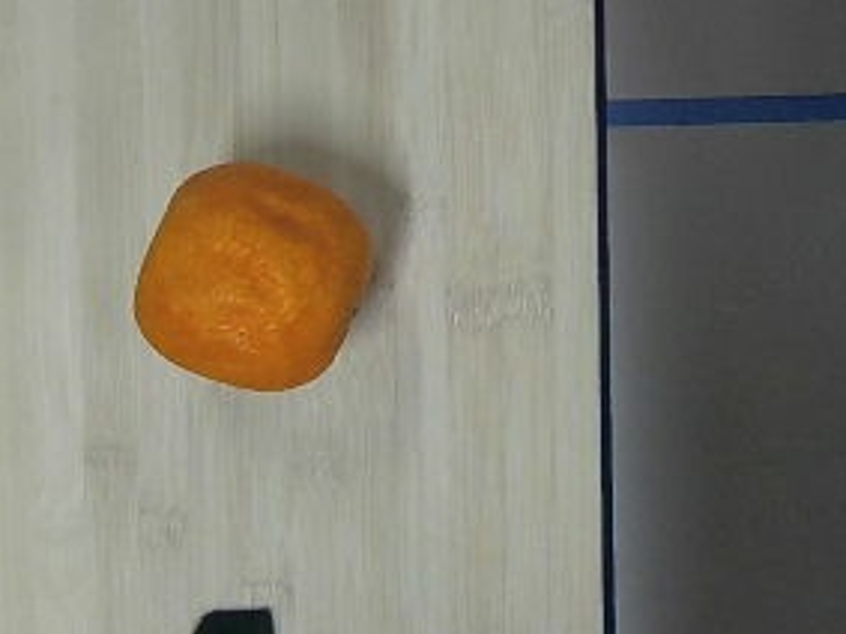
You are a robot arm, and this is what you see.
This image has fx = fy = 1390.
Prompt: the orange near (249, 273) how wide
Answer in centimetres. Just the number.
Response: 6.7

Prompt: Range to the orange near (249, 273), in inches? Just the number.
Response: 17.2

